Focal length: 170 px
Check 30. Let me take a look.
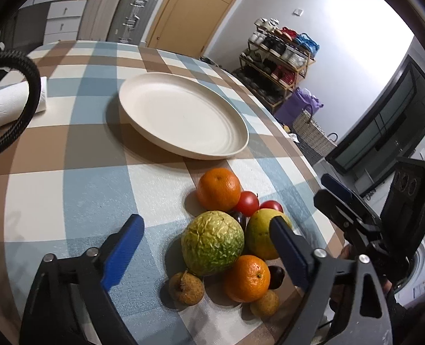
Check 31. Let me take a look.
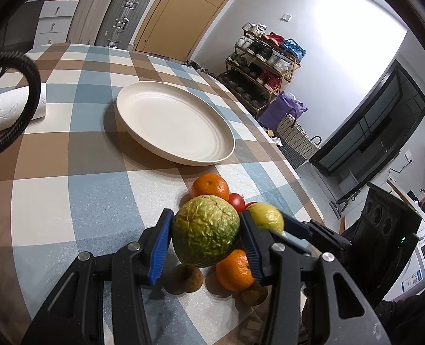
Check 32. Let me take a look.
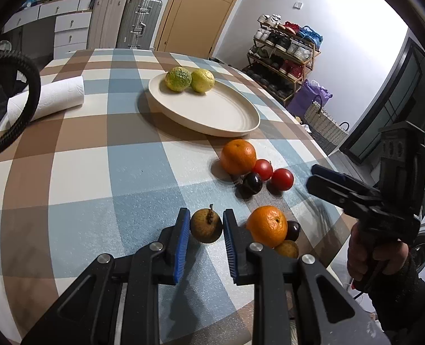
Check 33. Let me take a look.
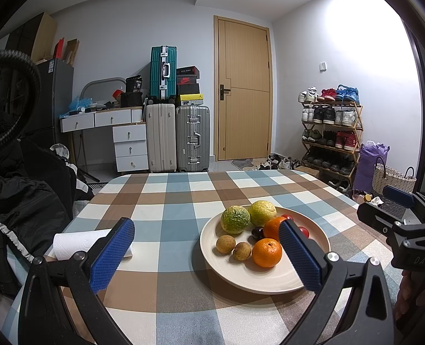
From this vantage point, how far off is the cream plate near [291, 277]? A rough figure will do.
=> roughly 181 millimeters
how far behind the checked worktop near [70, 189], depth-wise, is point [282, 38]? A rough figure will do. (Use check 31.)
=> roughly 1149 millimeters
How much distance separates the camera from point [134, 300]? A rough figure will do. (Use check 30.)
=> roughly 88 millimeters
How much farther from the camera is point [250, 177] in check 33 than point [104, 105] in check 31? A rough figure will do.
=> 350 millimeters
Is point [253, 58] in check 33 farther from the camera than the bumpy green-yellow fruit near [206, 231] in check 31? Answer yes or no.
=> yes
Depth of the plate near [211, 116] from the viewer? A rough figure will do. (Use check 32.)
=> roughly 276 millimeters
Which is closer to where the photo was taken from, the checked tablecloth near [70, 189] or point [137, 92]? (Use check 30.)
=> the checked tablecloth near [70, 189]
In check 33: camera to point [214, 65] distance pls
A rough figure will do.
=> roughly 2116 millimeters
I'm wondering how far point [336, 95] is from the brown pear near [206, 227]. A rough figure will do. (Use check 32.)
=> roughly 1845 millimeters
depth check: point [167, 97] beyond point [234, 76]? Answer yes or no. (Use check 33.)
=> no
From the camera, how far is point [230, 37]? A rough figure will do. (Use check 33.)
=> roughly 2030 millimeters
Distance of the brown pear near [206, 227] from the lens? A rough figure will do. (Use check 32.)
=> roughly 118 millimeters
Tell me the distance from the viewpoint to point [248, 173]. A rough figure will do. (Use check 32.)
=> roughly 194 millimeters
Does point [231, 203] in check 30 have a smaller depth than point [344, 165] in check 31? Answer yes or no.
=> yes
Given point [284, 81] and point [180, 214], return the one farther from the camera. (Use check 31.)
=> point [284, 81]
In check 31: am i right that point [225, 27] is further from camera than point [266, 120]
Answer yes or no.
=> yes
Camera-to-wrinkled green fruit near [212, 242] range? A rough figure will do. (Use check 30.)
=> roughly 107 millimeters
